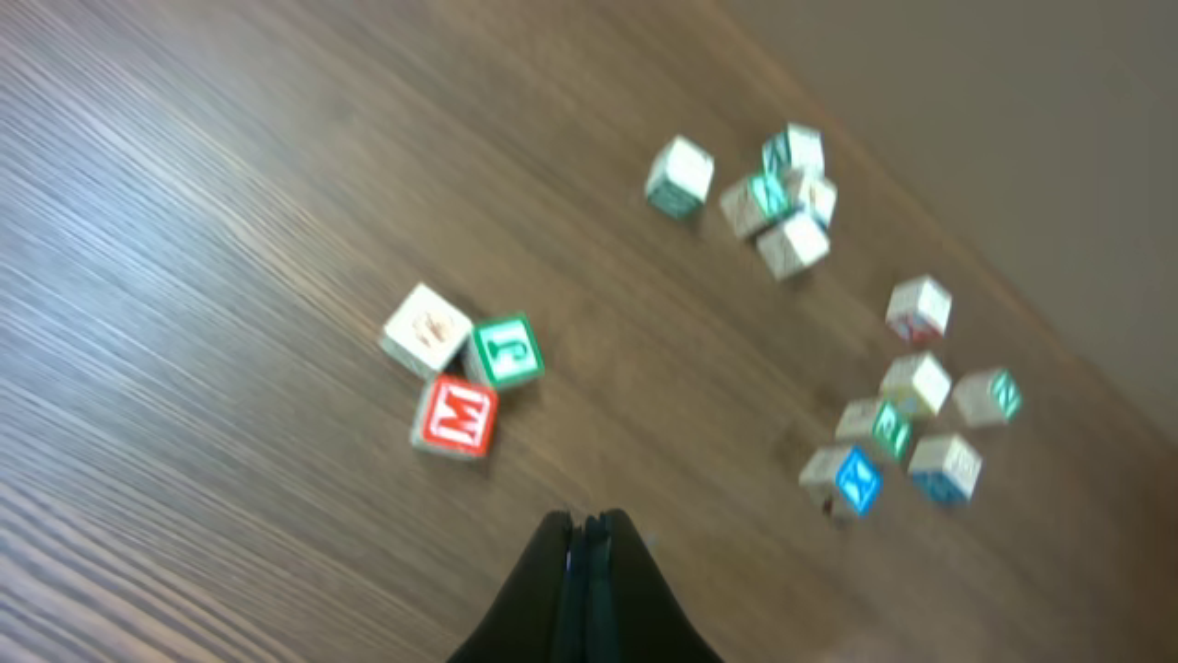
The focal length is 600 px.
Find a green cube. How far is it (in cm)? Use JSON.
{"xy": [505, 361], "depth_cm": 28.6}
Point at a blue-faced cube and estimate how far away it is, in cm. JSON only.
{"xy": [947, 461], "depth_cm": 39.4}
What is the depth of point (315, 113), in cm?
31.1
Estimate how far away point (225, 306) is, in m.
0.270
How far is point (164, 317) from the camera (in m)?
0.259
